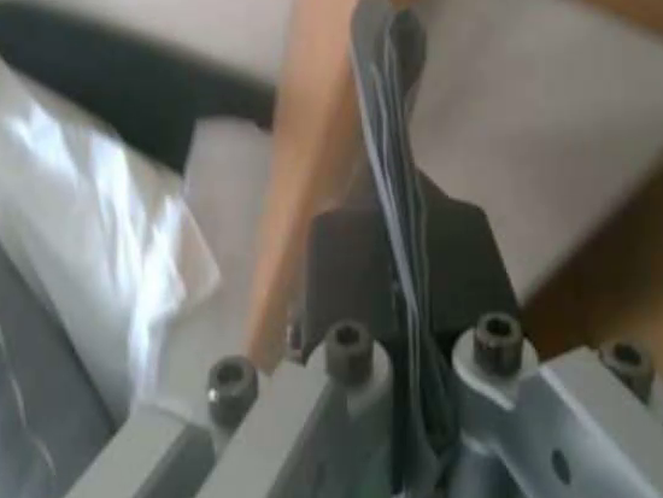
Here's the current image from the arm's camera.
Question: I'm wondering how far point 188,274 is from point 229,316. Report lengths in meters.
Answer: 0.054 meters

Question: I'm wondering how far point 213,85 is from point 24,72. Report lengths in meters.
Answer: 0.232 meters

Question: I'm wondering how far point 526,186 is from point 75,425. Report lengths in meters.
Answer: 0.551 meters

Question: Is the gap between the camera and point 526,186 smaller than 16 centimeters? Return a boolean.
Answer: false

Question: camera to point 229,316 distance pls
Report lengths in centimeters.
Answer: 61.7 centimeters

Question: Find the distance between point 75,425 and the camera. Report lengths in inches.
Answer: 26.1 inches

